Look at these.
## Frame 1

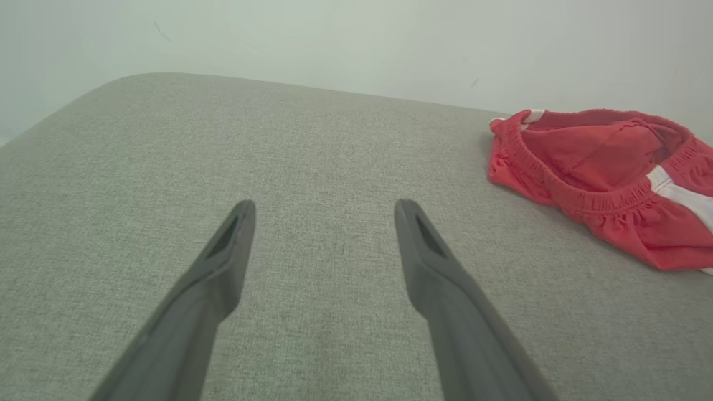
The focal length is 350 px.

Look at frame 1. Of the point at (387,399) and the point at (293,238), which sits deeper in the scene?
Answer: It's the point at (293,238).
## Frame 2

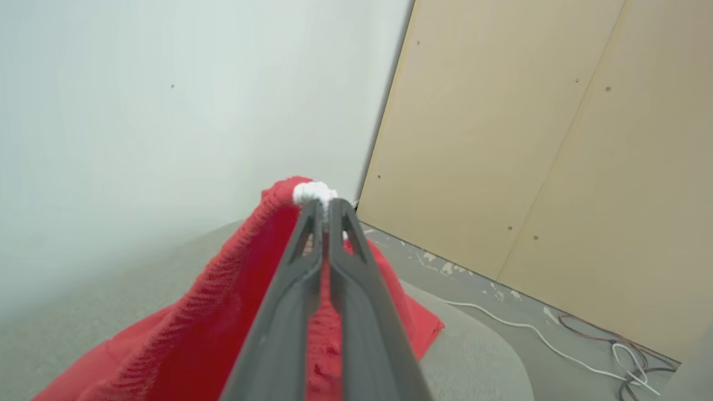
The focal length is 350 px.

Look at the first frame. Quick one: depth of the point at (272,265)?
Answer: That's 21.7cm.
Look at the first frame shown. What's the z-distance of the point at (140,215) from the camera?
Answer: About 22.7cm from the camera.
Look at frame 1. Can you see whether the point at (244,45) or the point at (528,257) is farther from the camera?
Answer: The point at (244,45), it's more distant.
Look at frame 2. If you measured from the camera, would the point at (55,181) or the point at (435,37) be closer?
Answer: The point at (55,181).
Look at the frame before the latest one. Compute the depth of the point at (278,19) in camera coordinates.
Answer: I'd say 58.9cm.
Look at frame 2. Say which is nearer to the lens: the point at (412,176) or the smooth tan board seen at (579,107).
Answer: The smooth tan board seen at (579,107) is nearer the lens.
